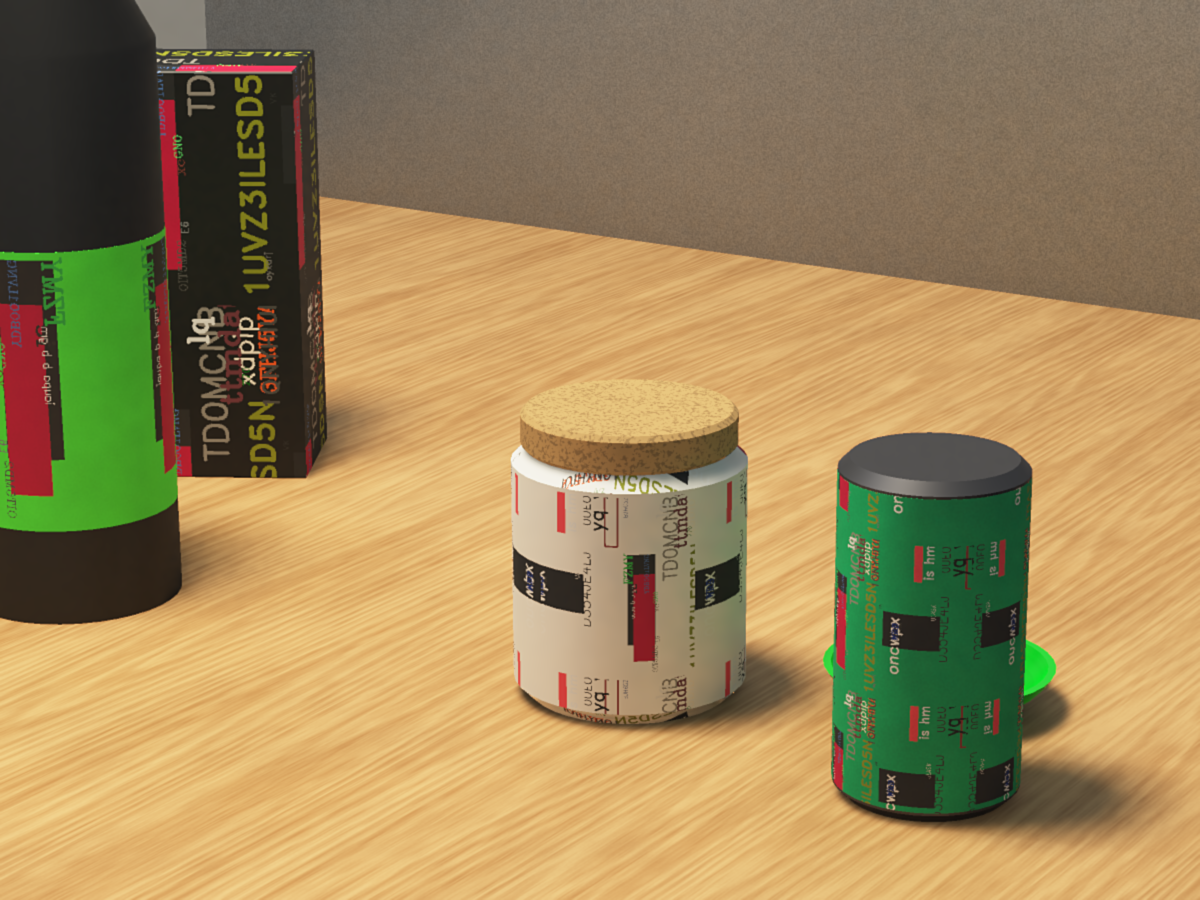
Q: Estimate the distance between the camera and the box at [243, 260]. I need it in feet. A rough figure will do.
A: 4 ft or so.
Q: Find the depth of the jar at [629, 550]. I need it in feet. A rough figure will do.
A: 3 ft or so.
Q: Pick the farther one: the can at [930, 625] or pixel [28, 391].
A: Pixel [28, 391] is farther.
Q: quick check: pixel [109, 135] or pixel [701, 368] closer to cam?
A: It's pixel [109, 135].
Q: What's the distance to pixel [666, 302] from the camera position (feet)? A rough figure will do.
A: Depth: 6 ft.
